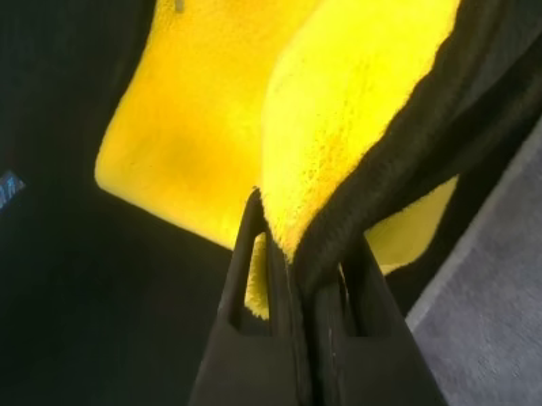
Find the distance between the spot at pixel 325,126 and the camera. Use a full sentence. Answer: The camera's distance to the spot at pixel 325,126 comes out to 12.0 cm.
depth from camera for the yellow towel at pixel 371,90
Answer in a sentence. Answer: The yellow towel at pixel 371,90 sits 12.0 cm from the camera.
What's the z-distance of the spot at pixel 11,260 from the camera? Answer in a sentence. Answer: The picture puts the spot at pixel 11,260 at a depth of 25.7 cm.
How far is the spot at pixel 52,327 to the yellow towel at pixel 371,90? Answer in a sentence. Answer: The yellow towel at pixel 371,90 lies at a distance from the spot at pixel 52,327 of about 22.0 cm.
